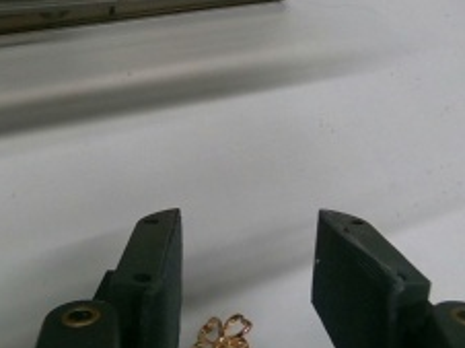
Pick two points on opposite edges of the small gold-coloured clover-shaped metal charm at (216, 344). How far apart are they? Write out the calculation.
True span ≈ 1.5 cm
Endpoints: (191, 347), (247, 341)
Span in pixels = √((247 - 191)² + (347 - 341)²) = 56 px
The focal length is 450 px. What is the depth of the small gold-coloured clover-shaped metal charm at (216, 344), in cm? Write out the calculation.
Distance = focal length × true span / span in pixels = 450 × 1.5 / 56 = 12.1 cm
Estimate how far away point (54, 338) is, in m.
0.07
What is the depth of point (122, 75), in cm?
15.7
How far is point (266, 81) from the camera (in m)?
0.17
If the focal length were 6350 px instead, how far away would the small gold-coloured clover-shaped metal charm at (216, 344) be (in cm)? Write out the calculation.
Distance = focal length × true span / span in pixels = 6350 × 1.5 / 56 = 170.1 cm
